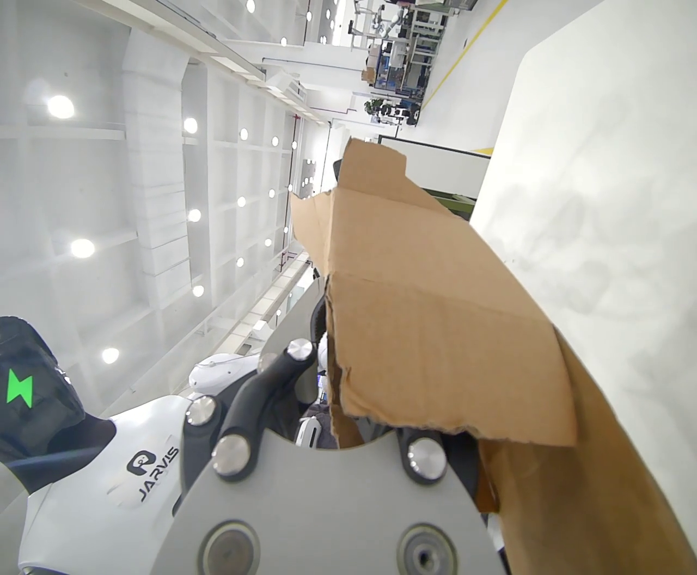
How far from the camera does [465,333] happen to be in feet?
0.261

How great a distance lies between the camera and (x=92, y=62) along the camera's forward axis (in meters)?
3.006

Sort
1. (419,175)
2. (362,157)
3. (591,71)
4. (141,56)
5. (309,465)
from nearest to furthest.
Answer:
(309,465)
(362,157)
(591,71)
(419,175)
(141,56)

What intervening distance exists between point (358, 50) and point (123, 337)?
6.914 m

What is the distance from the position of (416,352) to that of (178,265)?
552.4cm

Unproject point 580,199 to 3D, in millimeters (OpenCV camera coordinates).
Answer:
(273, -82, 268)

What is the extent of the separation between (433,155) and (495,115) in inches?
32.65

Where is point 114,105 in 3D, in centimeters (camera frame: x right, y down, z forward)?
(-310.7, -233.1, 339.0)

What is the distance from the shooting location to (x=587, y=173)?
0.263m

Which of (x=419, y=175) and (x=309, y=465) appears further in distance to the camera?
(x=419, y=175)

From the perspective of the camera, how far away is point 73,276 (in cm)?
340.6

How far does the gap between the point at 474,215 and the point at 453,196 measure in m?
0.513

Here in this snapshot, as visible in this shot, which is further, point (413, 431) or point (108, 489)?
point (108, 489)

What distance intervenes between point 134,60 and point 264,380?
523.2 centimetres

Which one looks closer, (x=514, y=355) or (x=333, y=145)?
(x=514, y=355)

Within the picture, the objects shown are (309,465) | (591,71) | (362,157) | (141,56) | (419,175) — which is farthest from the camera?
(141,56)

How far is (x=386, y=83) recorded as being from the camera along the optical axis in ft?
16.804

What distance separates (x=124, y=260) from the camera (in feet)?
13.218

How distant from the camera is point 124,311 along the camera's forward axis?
4162mm

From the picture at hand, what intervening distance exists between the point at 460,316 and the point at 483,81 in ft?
9.935

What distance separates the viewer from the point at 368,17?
5.020 m

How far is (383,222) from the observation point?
112 millimetres

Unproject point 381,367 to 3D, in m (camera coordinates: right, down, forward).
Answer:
(0.012, 0.025, 0.069)
